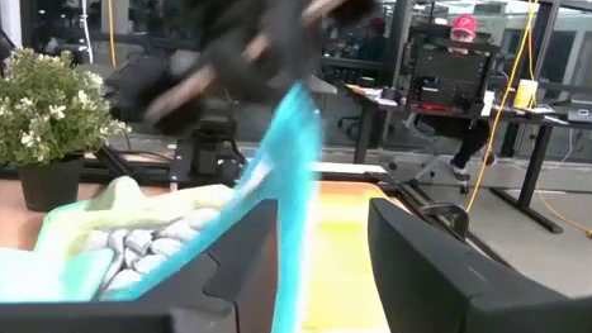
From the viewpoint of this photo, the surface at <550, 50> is 397.8 cm away.
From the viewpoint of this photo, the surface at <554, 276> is 222.5 cm away.
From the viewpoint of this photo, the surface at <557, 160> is 424.8 cm away.
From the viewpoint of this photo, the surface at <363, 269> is 54.1 cm away.
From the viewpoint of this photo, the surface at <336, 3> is 28.3 cm away.
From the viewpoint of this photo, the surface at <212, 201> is 55.1 cm away.
